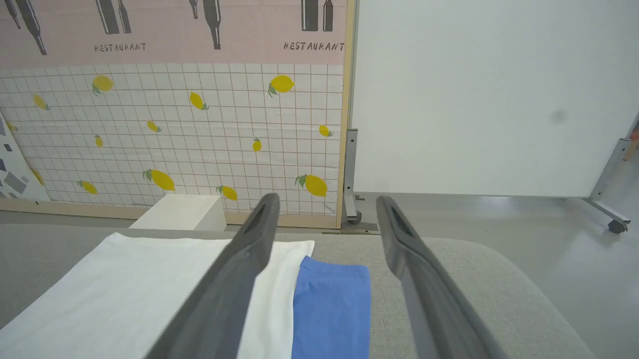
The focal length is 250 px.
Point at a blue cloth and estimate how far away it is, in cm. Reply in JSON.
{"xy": [331, 298], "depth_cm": 30.8}
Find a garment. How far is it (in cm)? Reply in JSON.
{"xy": [101, 315], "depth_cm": 28.4}
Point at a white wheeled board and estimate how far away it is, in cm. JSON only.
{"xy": [495, 92], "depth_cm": 88.6}
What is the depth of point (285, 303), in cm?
30.3
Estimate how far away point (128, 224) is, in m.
1.026
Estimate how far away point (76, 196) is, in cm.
100.2
